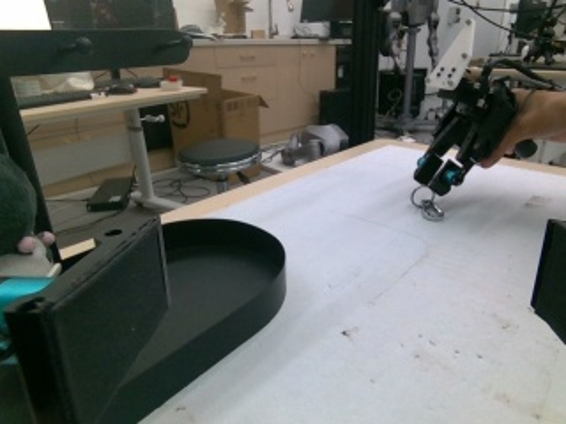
**Question:** From the camera's viewpoint, is pixel (299, 198) closer in than pixel (117, 103)?
**Answer:** yes

**Question:** Estimate depth: pixel (99, 126).
**Answer:** about 1.98m

**Question:** What's the distance from my viewpoint to pixel (64, 186)?
**Answer:** about 2.34m

**Question:** depth of pixel (174, 142)
**Answer:** about 2.58m

